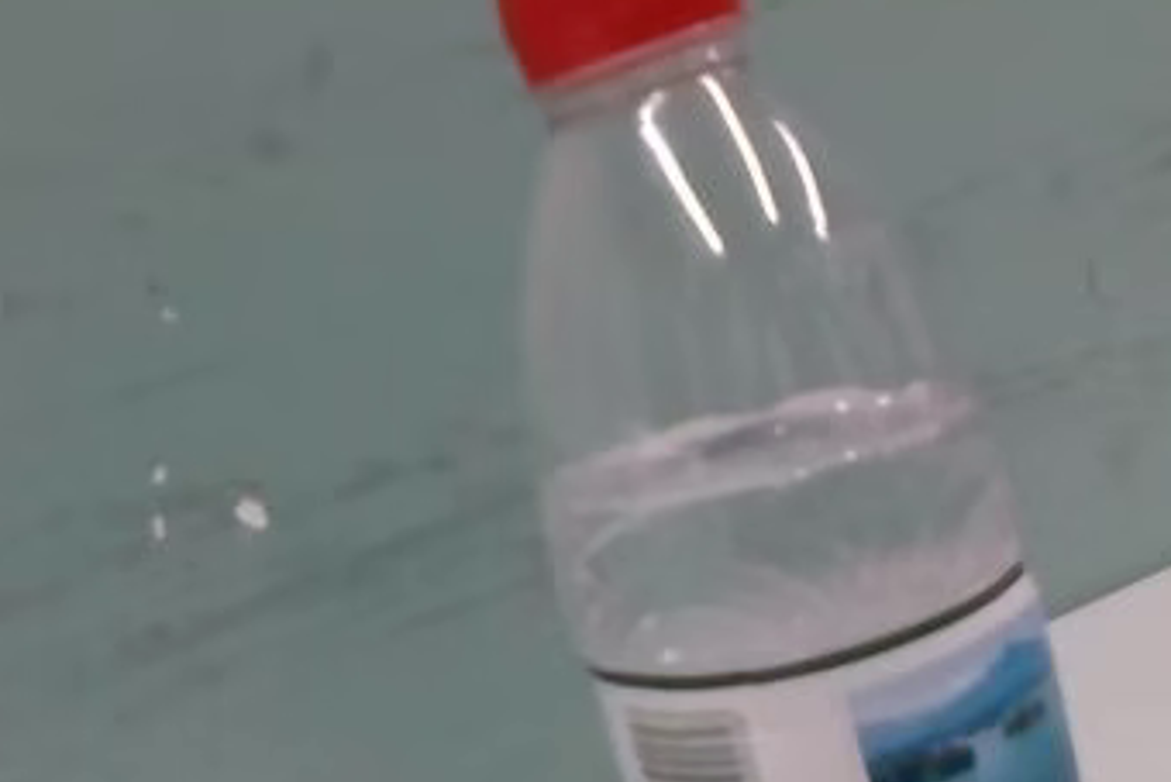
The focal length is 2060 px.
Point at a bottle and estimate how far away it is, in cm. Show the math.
Pixel: (804, 614)
Endpoints: (572, 629), (1008, 499)
Size in the image = sqrt((1008 - 572)**2 + (629 - 499)**2) = 455 px
Physical size ~ 6.3 cm
Distance = focal length * physical size / size in the image = 2060 * 6.3 / 455 = 28.5 cm
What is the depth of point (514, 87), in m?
0.586
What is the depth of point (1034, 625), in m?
0.293
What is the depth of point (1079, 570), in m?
0.688
